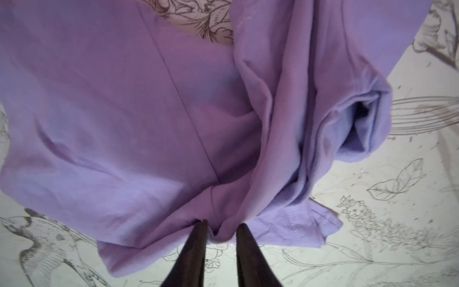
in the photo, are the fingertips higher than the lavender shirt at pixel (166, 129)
No.

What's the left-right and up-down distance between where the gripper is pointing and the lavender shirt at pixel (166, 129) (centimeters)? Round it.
4 cm left; 5 cm up.

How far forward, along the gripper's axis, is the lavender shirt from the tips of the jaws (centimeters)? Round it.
Roughly 4 cm.

